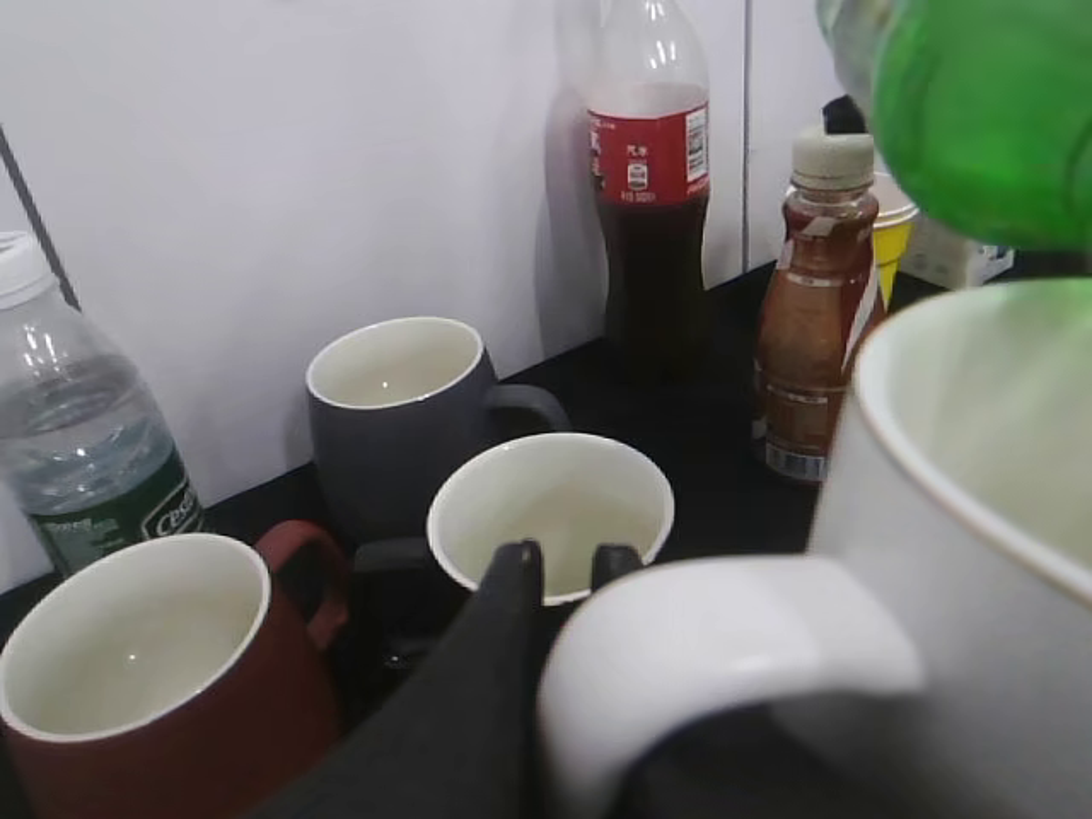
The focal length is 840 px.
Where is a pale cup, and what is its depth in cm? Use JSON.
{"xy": [550, 512], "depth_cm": 29.8}
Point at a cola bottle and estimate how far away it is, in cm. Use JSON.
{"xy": [657, 171], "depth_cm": 40.0}
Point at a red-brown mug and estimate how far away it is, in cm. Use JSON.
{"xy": [135, 683], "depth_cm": 27.3}
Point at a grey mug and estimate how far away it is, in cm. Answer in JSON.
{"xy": [400, 412], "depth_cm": 32.8}
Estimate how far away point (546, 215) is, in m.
0.465
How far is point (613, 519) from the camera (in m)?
0.288
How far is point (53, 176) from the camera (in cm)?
33.3
